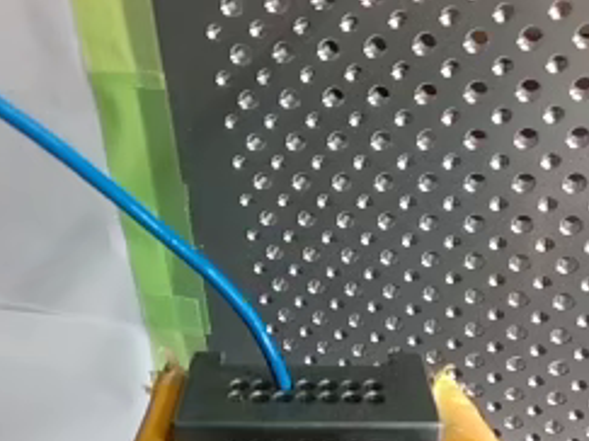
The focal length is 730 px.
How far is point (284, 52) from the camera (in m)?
0.314
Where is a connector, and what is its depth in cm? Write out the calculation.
Position in the image: (306, 413)
Opposite edges: (175, 413), (437, 413)
Apparent span = 437 − 175 = 262 px
Physical span ≈ 4.1 cm
Depth = focal length × physical span ÷ apparent span = 730 × 4.1 ÷ 262 = 11.4 cm
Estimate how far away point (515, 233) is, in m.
0.328
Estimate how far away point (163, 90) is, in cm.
34.0
